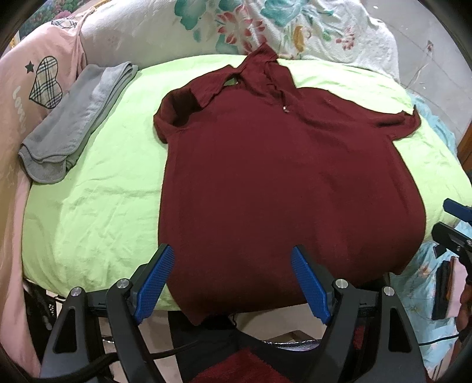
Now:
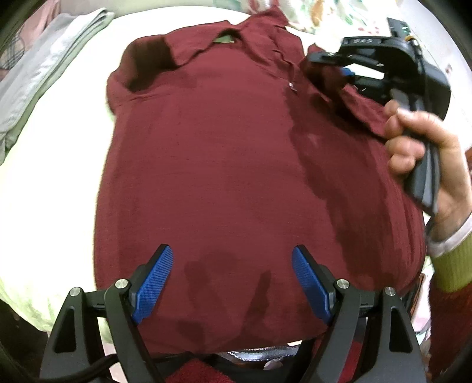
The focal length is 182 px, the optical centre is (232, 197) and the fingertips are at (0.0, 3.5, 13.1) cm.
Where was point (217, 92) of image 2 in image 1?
[233, 123]
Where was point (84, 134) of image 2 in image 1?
[143, 158]
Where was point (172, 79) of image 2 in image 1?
[200, 116]
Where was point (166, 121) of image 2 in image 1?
[203, 145]
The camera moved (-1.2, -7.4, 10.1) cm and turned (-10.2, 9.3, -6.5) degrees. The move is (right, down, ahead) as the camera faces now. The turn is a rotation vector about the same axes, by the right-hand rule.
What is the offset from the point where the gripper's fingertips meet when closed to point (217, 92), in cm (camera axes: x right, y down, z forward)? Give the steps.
Same point in image 1: (233, 123)
Lens distortion: too large to triangulate
Depth ≈ 22.2 cm
Right of the camera ≈ -2.1 cm
Down from the camera ≈ -14.6 cm
Offset = (right, down, depth) - fingertips = (-2.1, -14.6, 22.2) - (0.0, 3.5, 13.1) = (-2.1, -18.1, 9.1) cm
Between the fingers? no
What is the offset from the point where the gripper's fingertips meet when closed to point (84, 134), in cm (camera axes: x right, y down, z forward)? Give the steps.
Same point in image 1: (143, 158)
Lens distortion: too large to triangulate
Depth ≈ 18.1 cm
Right of the camera ≈ -20.7 cm
Down from the camera ≈ -9.0 cm
Offset = (right, down, depth) - fingertips = (-20.7, -9.0, 18.1) - (0.0, 3.5, 13.1) = (-20.7, -12.5, 5.0) cm
Between the fingers? no
